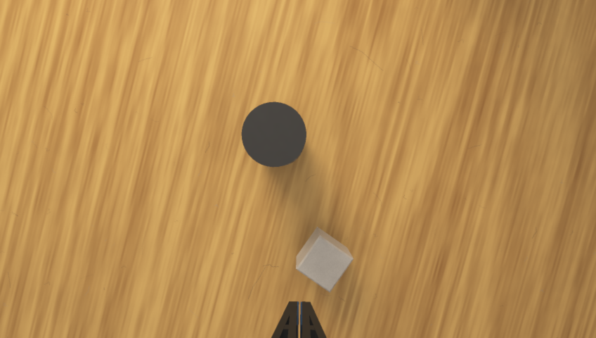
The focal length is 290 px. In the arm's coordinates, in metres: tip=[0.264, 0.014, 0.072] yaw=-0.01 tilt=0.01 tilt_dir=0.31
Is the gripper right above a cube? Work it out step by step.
Cube: at (323, 259)
Going straight down, the gripper lands at: (298, 243)
Error right in the image ≈ 0.018 m
Error up in the image ≈ -0.003 m
Image right, in the arm's axes = (cos(yaw), sin(yaw)) = (cos(-0.01), sin(-0.01)) = (1.000, -0.010)
Image up, in the arm's axes = (-sin(yaw), cos(yaw)) = (0.010, 1.000)
Move = error right × image right + error up × image up = 0.018 × (1.000, -0.010) + (-0.003) × (0.010, 1.000) = (0.018, -0.003) m
Target = tip + move = (0.264, 0.014) + (0.018, -0.003) = (0.282, 0.011) m
Distance to move = √(0.018² + (-0.003)²) = 0.018 m
Lined up (within 0.02 m)? 0.018 < 0.02, so yes
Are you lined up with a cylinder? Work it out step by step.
Cylinder: at (274, 134)
Going straight down, the gripper lands at: (298, 243)
Error right in the image ≈ -0.016 m
Error up in the image ≈ 0.084 m
Image right, in the arm's axes = (cos(yaw), sin(yaw)) = (cos(-0.01), sin(-0.01)) = (1.000, -0.010)
Image up, in the arm's axes = (-sin(yaw), cos(yaw)) = (0.010, 1.000)
Move = error right × image right + error up × image up = -0.016 × (1.000, -0.010) + 0.084 × (0.010, 1.000) = (-0.015, 0.084) m
Target = tip + move = (0.264, 0.014) + (-0.015, 0.084) = (0.249, 0.098) m
Distance to move = √((-0.015)² + 0.084²) = 0.085 m
Lined up (within 0.02 m)? 0.085 ≥ 0.02, so no
